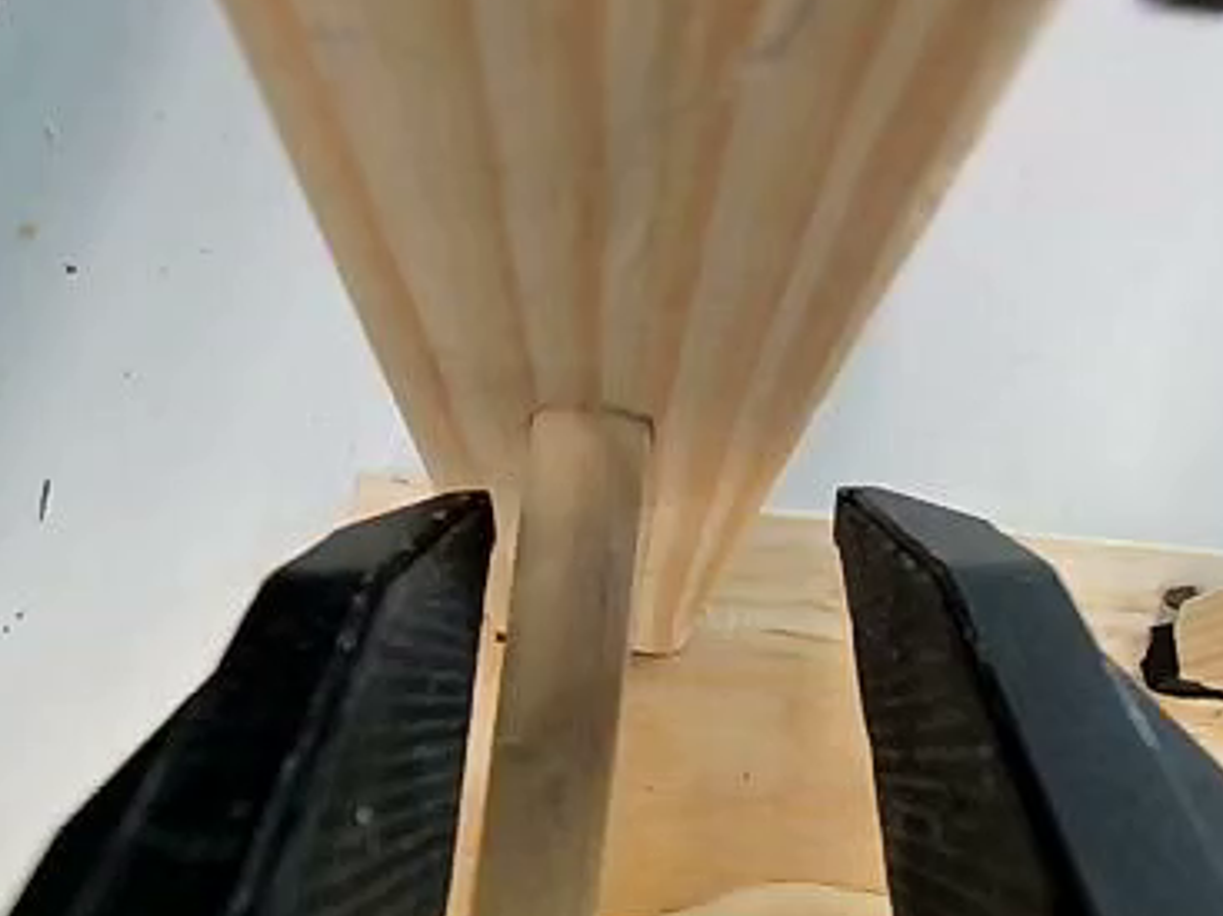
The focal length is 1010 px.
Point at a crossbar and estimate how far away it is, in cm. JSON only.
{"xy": [564, 791], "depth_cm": 9.2}
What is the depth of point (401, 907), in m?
0.072
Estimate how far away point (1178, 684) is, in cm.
18.1
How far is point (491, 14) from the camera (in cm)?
5.8
